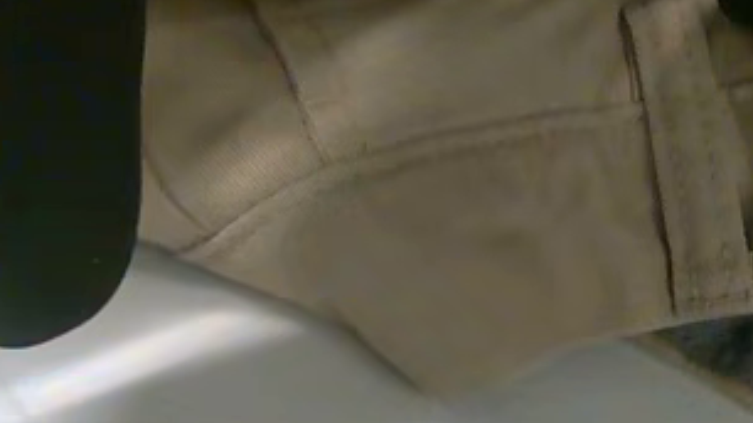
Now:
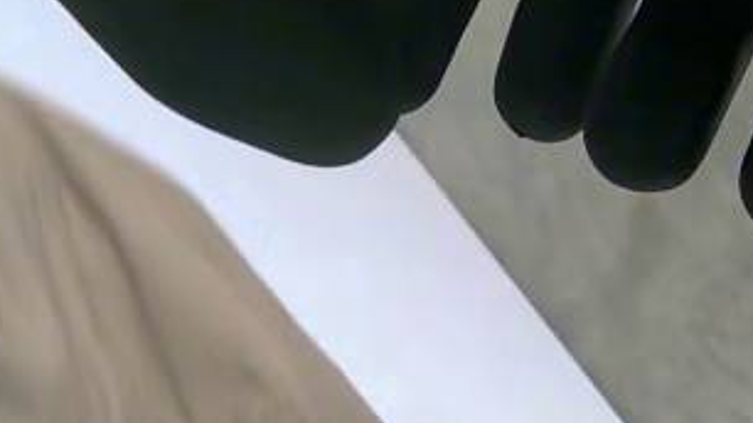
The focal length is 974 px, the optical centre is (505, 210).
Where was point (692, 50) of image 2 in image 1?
moved
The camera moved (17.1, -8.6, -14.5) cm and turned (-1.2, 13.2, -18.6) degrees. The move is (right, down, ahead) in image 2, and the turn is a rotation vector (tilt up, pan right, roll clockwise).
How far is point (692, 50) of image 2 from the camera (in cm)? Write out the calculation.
Match in image 1: it moved, so can't triangulate
Estimated depth: about 13.0 cm
